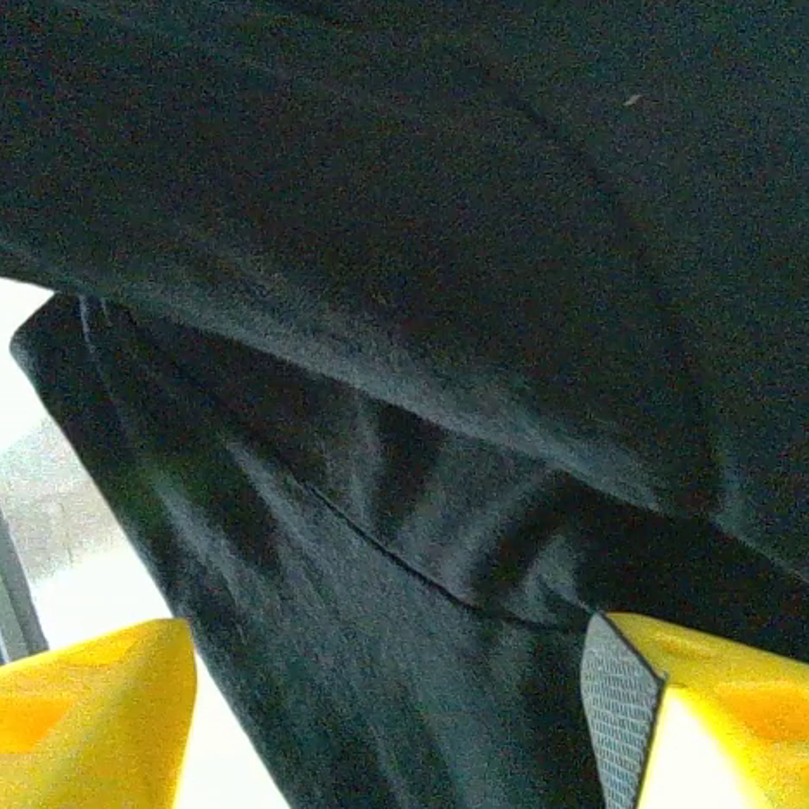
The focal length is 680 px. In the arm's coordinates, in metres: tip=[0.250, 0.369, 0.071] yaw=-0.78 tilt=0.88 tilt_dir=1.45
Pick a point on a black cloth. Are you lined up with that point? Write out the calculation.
Black cloth: at (600, 234)
Going straight down, the gripper lands at: (534, 618)
Offset right in the image ≈ 0.022 m
Offset up in the image ≈ 0.068 m
Image right, in the arm's axes = (cos(yaw), sin(yaw)) = (cos(-0.78), sin(-0.78)) = (0.711, -0.703)
Image up, in the arm's axes = (-sin(yaw), cos(yaw)) = (0.703, 0.711)
Move = offset right * image right + offset up * image up = 0.022 * (0.711, -0.703) + 0.068 * (0.703, 0.711) = (0.063, 0.033) m
Target = tip + move = (0.250, 0.369) + (0.063, 0.033) = (0.313, 0.402) m
Length of the move = sqrt(0.063^2 + 0.033^2) = 0.071 m
Lined up (within 0.02 m)? 0.071 >= 0.02, so no
